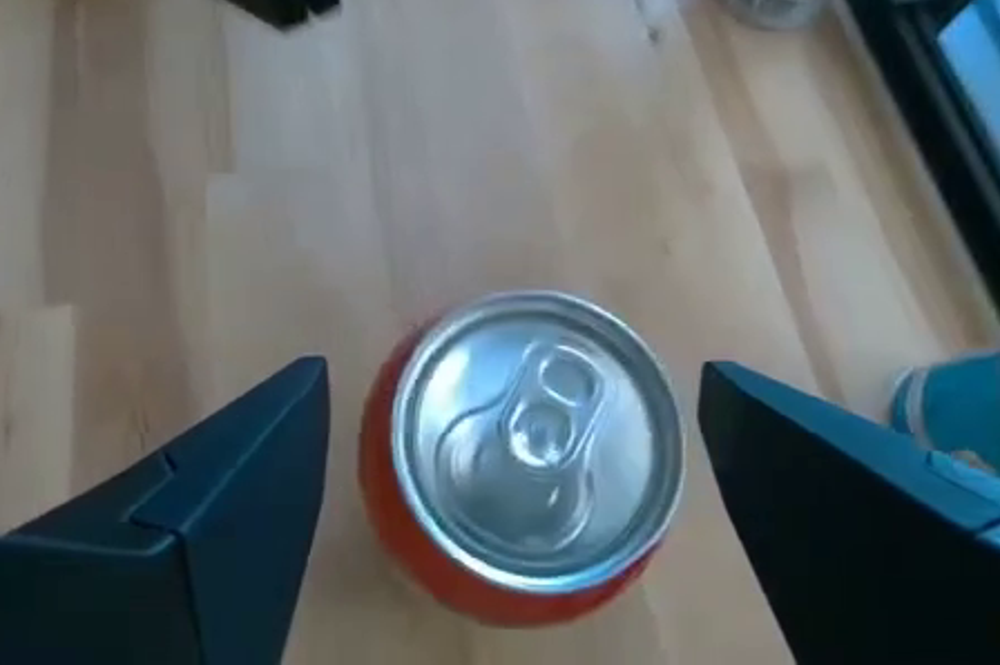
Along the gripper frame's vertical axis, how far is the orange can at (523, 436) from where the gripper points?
Roughly 2 cm down.
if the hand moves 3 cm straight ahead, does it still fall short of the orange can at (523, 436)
no
